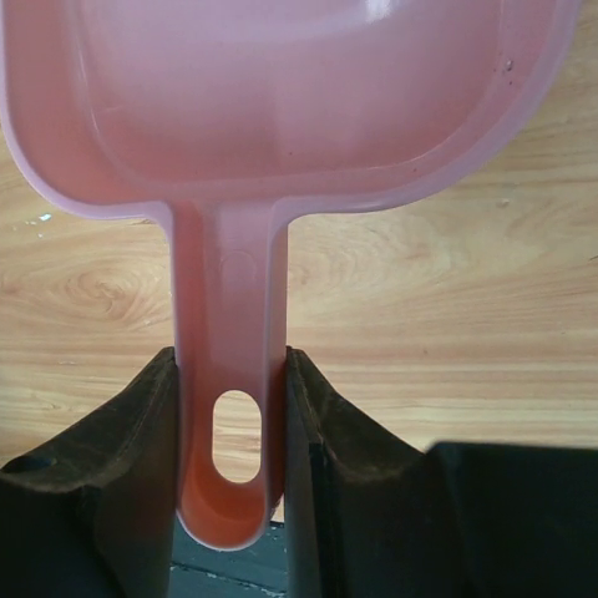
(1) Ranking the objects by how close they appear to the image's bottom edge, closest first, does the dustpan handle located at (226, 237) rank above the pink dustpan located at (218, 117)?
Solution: Yes.
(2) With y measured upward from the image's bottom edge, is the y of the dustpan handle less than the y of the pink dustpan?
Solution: Yes.
